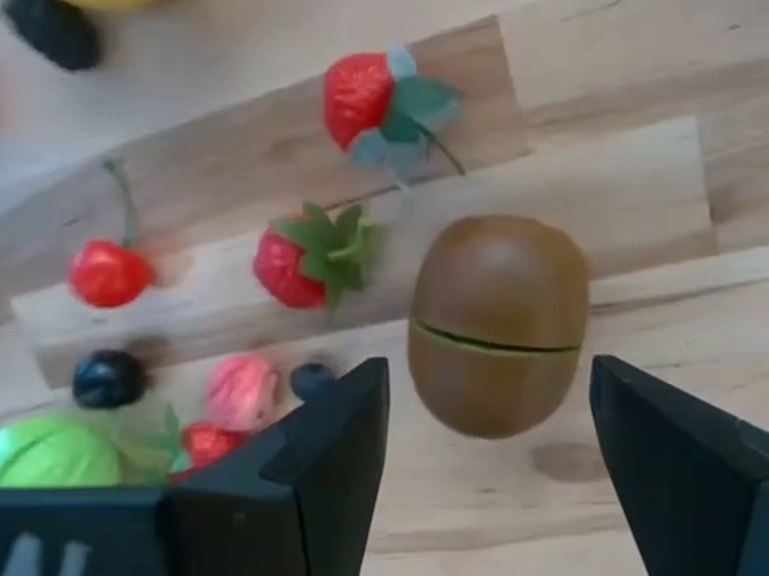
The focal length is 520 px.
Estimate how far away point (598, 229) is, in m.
0.171
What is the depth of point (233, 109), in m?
0.181
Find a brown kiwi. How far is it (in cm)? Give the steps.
Location: (497, 325)
Edge pixels: (479, 437), (516, 216)
Apparent span = √((516 − 479)² + (437 − 216)²) = 224 px
Physical span ≈ 6.2 cm
Depth = focal length × physical span ÷ apparent span = 520 × 6.2 ÷ 224 = 14.4 cm
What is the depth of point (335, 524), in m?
0.071
